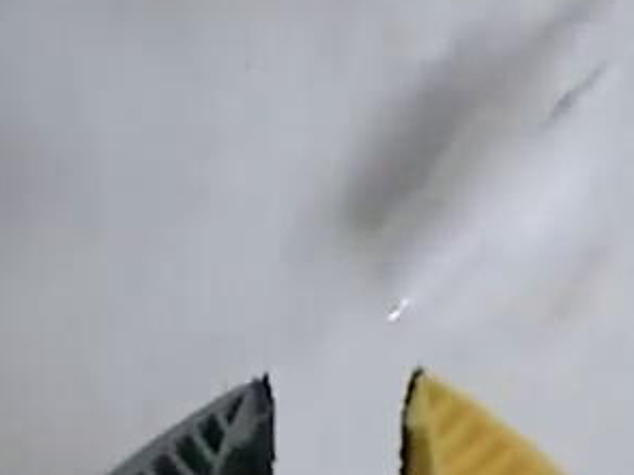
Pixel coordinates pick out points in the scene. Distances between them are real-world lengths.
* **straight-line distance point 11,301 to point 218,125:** 5.2 cm.
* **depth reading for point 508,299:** 19.1 cm.
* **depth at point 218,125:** 18.4 cm.
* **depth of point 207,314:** 19.0 cm.
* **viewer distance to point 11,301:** 18.8 cm.
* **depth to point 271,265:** 18.9 cm.
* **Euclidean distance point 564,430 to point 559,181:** 5.2 cm.
